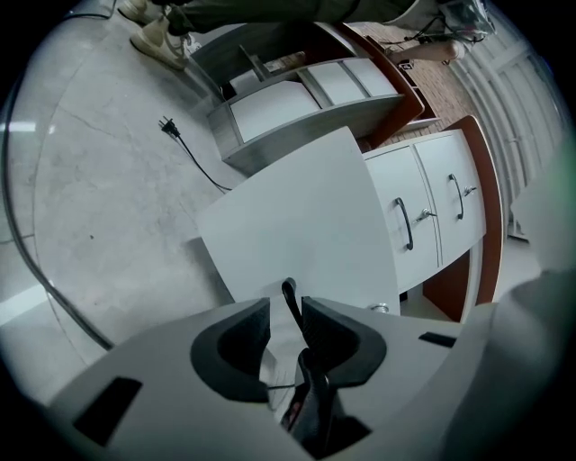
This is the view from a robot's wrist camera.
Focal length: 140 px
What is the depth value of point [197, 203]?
Close to 9.4 inches.

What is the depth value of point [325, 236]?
Close to 4.0 inches.

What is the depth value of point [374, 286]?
Close to 3.8 inches.

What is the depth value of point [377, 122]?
Close to 18.8 inches.

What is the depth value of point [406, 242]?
Close to 9.4 inches.

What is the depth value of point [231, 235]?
Close to 5.0 inches.

